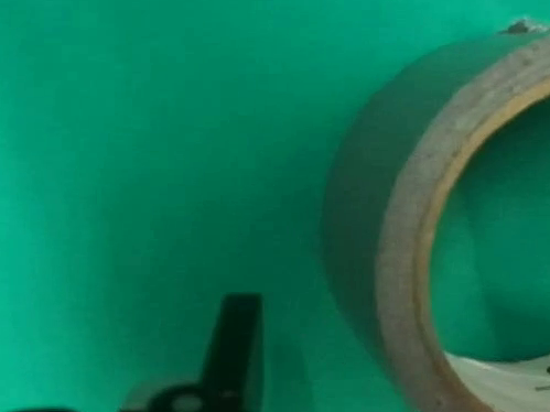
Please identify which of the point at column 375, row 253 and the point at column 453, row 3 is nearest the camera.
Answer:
The point at column 375, row 253 is closest.
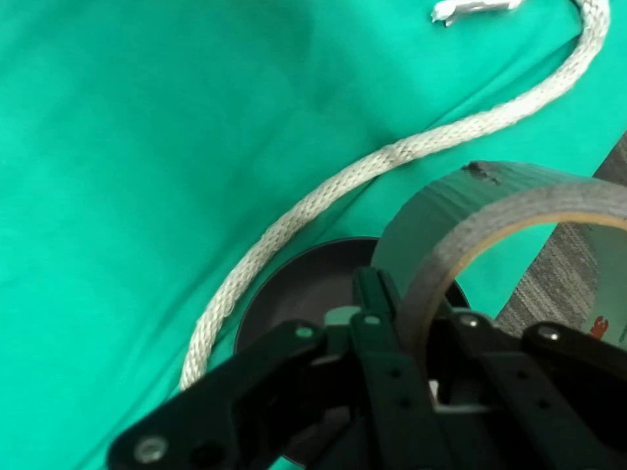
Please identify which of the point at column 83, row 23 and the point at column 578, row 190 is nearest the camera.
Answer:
The point at column 578, row 190 is closest.
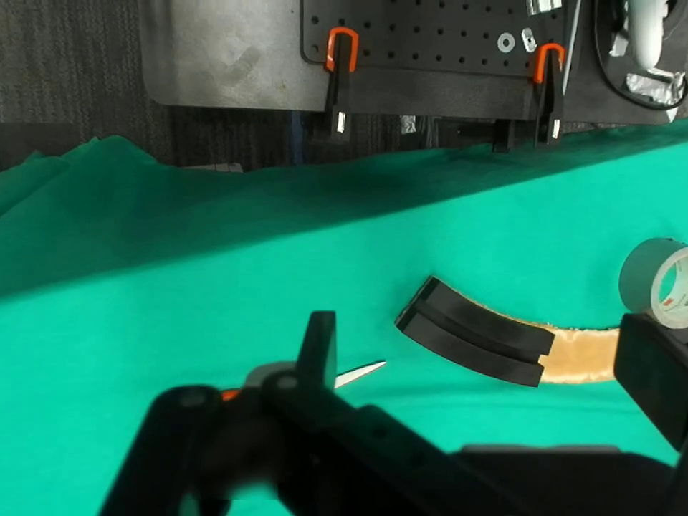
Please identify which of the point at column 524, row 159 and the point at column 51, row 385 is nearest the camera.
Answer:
The point at column 51, row 385 is closest.
